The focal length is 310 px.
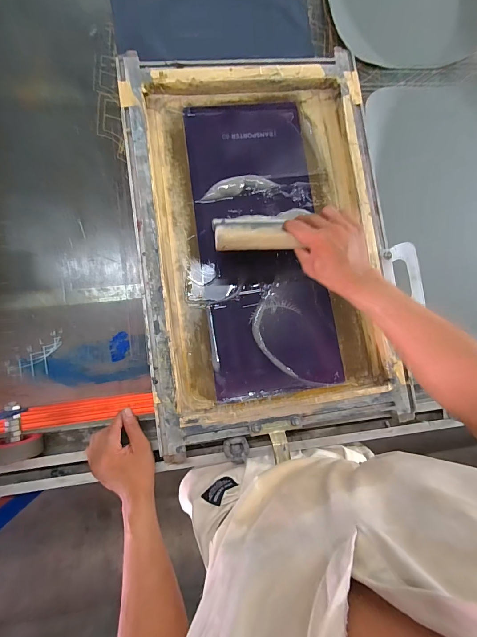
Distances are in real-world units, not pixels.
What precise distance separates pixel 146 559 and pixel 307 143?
695 millimetres

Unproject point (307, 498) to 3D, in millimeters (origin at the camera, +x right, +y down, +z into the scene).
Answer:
(71, 186, 319)

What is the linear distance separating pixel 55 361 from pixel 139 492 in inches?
9.88

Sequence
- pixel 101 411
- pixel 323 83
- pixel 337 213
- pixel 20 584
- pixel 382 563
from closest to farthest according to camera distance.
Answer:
pixel 382 563 → pixel 337 213 → pixel 323 83 → pixel 101 411 → pixel 20 584

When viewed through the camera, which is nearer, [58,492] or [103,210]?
[103,210]

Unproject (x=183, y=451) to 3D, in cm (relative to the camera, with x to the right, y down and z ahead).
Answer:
(-8.4, 20.3, 47.8)

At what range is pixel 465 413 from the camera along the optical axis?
0.34 metres

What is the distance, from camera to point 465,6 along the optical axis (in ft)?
2.08

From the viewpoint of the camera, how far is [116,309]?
0.54 metres

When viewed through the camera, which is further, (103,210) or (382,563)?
(103,210)

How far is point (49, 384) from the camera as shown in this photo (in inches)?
20.27

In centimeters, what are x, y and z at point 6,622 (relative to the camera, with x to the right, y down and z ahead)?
(-88.0, 115.2, 118.9)

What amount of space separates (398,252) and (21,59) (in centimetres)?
72.4

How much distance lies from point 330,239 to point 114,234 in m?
0.36

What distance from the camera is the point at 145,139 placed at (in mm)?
528

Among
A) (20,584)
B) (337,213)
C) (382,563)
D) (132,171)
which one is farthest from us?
(20,584)

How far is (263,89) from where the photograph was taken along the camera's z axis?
572 mm

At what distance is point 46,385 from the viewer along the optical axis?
0.51 metres

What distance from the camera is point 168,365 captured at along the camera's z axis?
0.49 m

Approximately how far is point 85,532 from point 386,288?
148.7 cm

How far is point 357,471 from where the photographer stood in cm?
34.1

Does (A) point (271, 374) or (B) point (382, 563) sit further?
(A) point (271, 374)

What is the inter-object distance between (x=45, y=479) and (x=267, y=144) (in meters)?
0.67
